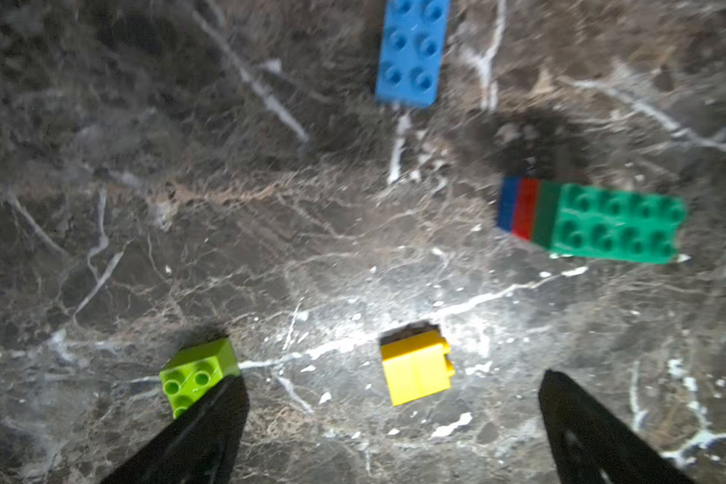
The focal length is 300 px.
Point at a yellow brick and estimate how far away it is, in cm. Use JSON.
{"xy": [418, 369], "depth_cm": 19.0}
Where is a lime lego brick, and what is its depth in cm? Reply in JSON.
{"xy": [199, 365], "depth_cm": 17.0}
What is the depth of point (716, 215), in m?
0.220
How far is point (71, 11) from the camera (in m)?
0.154
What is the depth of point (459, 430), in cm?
22.0
